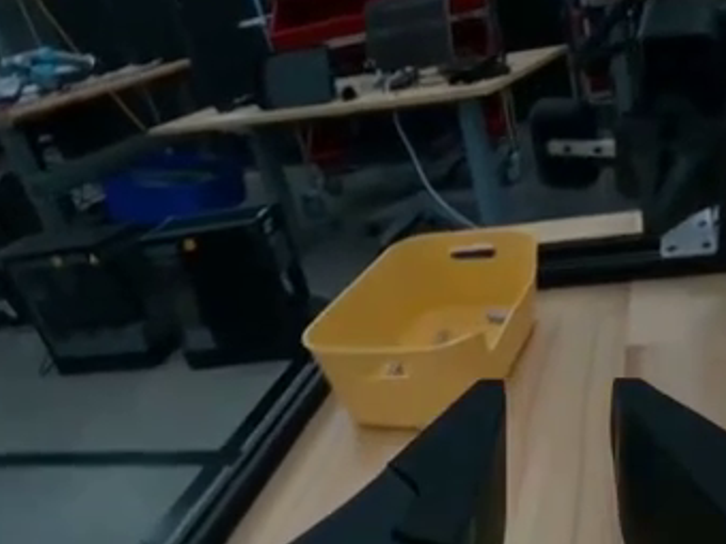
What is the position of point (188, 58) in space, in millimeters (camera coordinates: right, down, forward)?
(-960, -1207, 4177)

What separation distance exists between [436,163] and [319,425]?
281.3cm

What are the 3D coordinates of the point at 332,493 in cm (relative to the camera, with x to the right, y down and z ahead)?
(-2.0, 15.1, 47.6)

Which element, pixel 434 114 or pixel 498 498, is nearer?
pixel 498 498

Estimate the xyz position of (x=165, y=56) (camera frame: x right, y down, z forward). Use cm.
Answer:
(-110.8, -123.8, 426.3)

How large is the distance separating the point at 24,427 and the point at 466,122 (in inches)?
76.76

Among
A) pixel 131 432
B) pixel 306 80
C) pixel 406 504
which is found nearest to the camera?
pixel 406 504

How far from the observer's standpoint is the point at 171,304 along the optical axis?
9.218 feet

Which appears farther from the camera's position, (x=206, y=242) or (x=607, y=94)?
(x=206, y=242)

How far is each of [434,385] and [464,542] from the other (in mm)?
433

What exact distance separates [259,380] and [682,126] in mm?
2219

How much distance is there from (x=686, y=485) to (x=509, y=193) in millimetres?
3259

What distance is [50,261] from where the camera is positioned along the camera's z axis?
2.827m

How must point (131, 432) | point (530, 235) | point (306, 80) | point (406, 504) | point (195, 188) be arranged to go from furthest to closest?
point (195, 188) → point (306, 80) → point (131, 432) → point (530, 235) → point (406, 504)

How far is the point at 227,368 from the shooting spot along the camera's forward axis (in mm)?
2640

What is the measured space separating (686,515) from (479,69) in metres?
2.674

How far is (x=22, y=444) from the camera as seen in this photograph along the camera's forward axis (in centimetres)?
254.4

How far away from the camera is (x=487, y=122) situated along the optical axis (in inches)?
119.39

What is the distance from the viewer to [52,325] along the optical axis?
297.7 cm

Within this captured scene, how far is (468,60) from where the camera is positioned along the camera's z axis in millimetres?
2785

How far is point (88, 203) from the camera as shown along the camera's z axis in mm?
3652

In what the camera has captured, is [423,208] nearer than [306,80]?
No

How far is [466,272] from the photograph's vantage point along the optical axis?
0.666 metres
